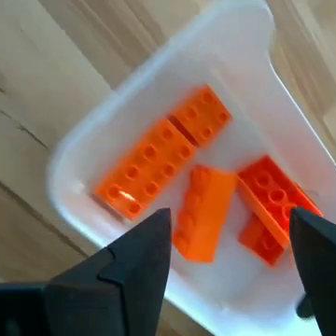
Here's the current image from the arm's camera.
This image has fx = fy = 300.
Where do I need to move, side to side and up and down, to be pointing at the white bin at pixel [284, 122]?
Right 5.2 cm; up 0.6 cm.
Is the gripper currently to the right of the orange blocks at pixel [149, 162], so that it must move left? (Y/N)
Y.
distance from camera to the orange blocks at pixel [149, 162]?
~19.0 cm.
